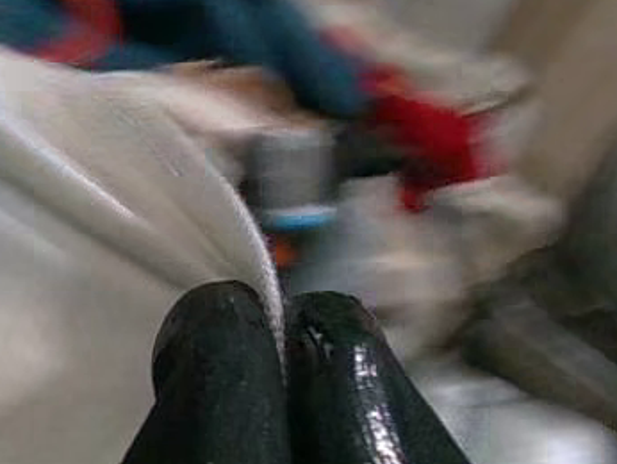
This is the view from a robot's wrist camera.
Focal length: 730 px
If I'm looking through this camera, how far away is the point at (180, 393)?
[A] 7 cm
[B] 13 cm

[A] 7 cm

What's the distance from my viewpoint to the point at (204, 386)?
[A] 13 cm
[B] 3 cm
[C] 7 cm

[C] 7 cm

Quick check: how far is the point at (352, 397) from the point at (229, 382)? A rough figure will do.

1 cm

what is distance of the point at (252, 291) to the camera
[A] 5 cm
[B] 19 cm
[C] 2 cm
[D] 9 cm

[D] 9 cm

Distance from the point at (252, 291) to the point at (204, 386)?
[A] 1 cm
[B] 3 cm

[B] 3 cm

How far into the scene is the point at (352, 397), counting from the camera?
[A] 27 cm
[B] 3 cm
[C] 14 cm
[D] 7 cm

[D] 7 cm

